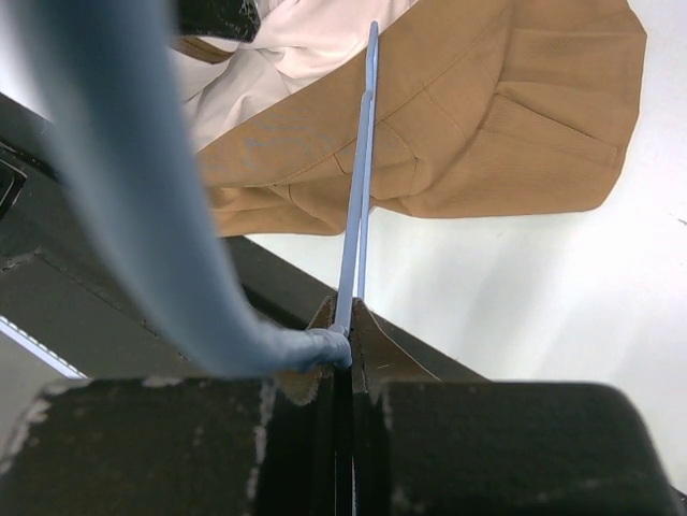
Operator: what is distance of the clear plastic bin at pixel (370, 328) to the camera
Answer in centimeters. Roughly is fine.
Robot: clear plastic bin not found
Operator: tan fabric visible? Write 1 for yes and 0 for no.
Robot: 1
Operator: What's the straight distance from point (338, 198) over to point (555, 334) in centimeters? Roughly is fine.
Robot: 18 cm
